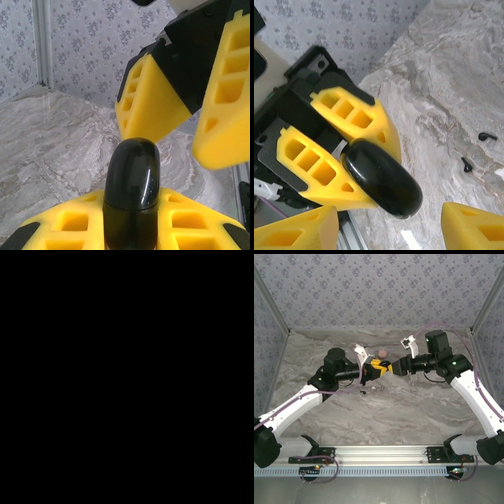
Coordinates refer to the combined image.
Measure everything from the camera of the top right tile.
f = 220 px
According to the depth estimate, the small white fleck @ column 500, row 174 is 358 mm from the camera.
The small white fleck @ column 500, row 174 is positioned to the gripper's right.
